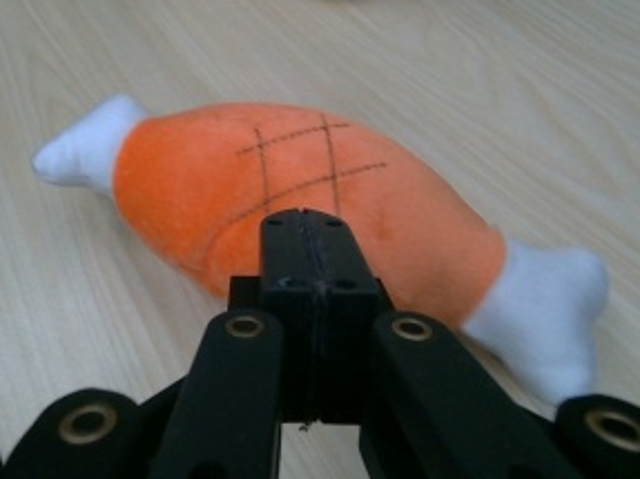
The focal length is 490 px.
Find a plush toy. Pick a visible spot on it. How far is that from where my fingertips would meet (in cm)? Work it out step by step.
Where the fingertips would meet: at (289, 239), depth ~ 11.2 cm
Plush toy: at (197, 170), depth ~ 14.9 cm
Forward = object depth - fingertip depth = 14.9 - 11.2 = 3.7 cm
Right of the fingertips ~ -2.5 cm
Down from the fingertips ~ -1.9 cm
Total distance = sqrt(forward**2 + right**2 + down**2) = sqrt(3.7**2 + (-2.5)**2 + (-1.9)**2) = 4.9 cm
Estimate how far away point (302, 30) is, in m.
0.25
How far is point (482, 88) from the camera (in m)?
0.22
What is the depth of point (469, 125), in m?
0.21
